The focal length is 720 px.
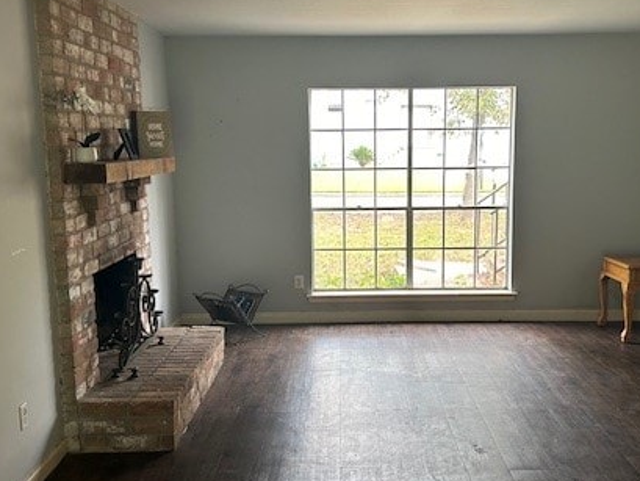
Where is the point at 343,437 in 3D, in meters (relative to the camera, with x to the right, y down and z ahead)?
(0.13, 1.07, 3.88)

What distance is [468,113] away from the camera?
628 centimetres

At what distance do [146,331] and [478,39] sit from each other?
3.63 m

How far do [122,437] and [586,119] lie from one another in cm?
460

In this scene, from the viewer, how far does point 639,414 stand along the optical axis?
410 centimetres

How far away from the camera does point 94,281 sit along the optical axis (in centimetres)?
413

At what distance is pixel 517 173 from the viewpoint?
624 cm

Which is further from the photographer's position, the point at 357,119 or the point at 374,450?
the point at 357,119

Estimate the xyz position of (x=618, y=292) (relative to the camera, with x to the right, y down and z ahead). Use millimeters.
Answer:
(2695, 466, 6329)

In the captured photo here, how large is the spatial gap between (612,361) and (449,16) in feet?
9.07

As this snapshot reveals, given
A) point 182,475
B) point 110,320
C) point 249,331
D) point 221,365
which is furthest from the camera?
point 249,331

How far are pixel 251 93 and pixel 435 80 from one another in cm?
159

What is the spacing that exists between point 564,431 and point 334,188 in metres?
3.21

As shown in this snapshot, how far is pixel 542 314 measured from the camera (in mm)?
6372

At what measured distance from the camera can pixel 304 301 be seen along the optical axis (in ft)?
21.2

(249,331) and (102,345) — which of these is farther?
(249,331)

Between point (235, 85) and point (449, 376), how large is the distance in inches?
122

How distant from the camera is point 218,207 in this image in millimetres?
6362

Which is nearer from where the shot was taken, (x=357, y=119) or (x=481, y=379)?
(x=481, y=379)

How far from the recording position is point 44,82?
3.53 metres

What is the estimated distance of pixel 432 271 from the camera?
6.50 m

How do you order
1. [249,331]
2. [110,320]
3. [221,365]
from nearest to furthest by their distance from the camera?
[110,320] → [221,365] → [249,331]

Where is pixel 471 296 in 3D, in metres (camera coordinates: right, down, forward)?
(1.36, 0.50, 6.34)
